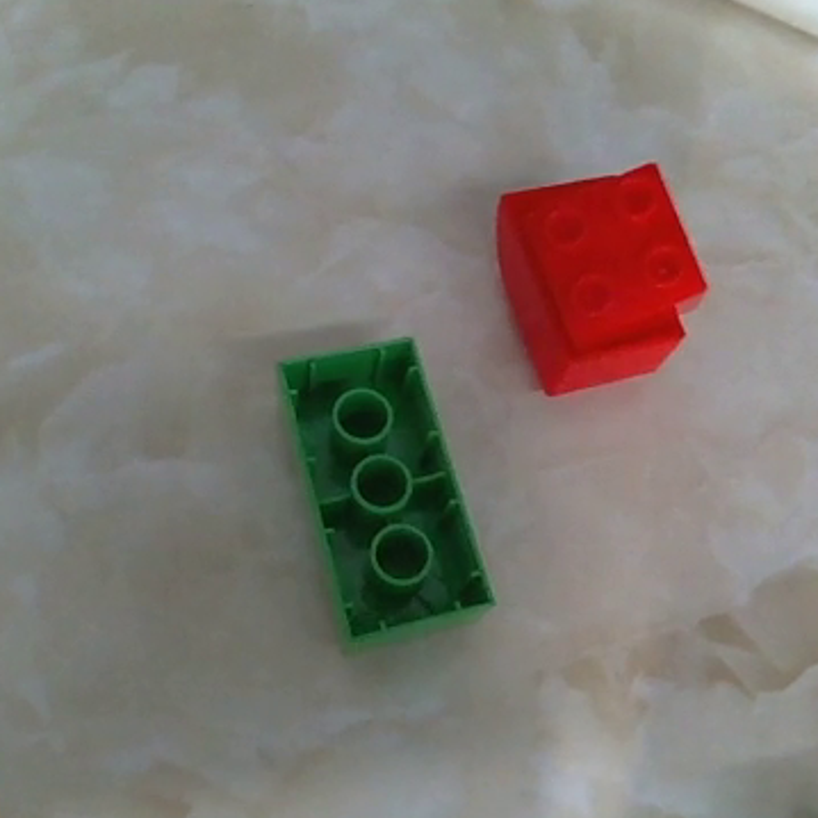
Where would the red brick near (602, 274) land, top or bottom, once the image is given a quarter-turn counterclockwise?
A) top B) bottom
A)
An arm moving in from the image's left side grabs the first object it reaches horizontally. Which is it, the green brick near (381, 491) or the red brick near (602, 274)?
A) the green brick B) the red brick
A)
